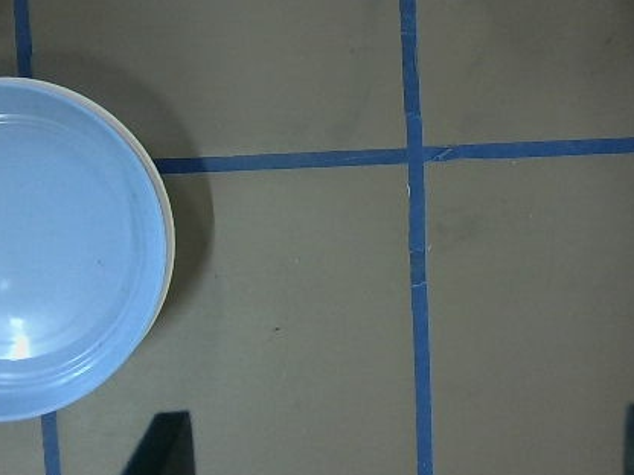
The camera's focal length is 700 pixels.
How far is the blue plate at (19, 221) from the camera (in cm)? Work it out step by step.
Actual span ≈ 20.8 cm
Opposite edges: (17, 79), (17, 417)
Apparent span = 417 − 79 = 338 px
Depth = focal length × actual span / apparent span = 700 × 20.8 / 338 = 43.1 cm
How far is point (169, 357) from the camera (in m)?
0.463
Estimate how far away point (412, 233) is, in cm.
45.5
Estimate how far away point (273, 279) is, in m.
0.458
